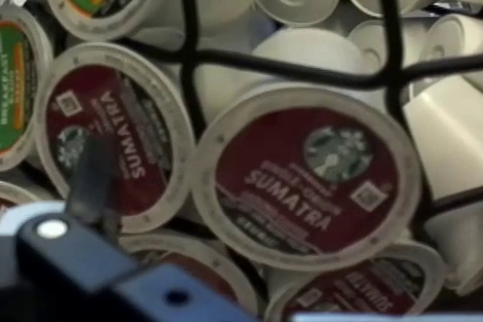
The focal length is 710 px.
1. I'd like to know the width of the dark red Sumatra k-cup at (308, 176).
4.9 cm
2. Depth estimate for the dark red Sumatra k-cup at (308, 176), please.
15.6 cm
